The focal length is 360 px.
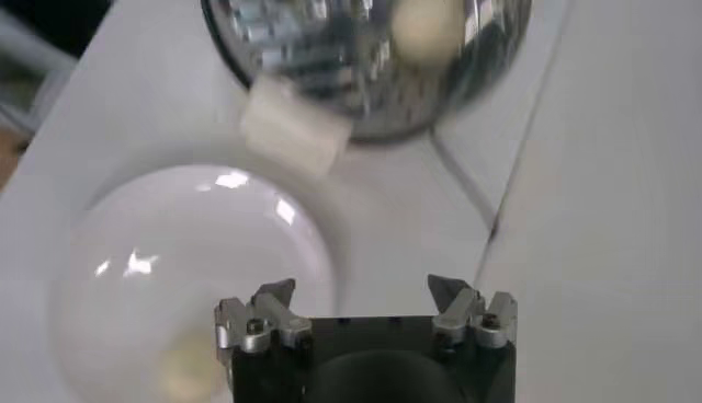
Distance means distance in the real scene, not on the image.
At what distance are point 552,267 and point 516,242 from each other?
8.0cm

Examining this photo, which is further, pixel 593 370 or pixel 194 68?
pixel 593 370

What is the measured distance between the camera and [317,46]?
1.145ft

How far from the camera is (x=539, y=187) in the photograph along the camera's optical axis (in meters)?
0.591

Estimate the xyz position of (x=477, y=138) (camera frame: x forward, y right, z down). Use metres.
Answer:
(0.568, 0.195, -0.109)

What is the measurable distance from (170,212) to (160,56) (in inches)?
7.76

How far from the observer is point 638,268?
25.06 inches

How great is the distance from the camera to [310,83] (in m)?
0.345

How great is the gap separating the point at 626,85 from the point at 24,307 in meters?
0.968

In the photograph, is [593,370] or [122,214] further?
[593,370]

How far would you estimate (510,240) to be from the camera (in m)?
0.569

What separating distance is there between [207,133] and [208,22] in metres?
0.178

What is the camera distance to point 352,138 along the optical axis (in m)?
0.329

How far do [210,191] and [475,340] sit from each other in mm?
374

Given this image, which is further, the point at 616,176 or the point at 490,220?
the point at 616,176

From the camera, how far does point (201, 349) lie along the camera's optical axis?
43.8 centimetres

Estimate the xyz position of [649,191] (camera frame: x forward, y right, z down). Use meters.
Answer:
(0.660, 0.547, -0.031)

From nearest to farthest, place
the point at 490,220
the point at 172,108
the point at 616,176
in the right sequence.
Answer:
the point at 172,108 → the point at 490,220 → the point at 616,176

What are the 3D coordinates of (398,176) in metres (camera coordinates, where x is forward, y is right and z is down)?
(0.527, 0.066, -0.045)

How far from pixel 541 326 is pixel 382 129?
1.452 feet

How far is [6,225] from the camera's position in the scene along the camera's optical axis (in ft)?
1.295

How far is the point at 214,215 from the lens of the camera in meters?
0.448

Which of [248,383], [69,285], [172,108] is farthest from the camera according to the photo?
[172,108]
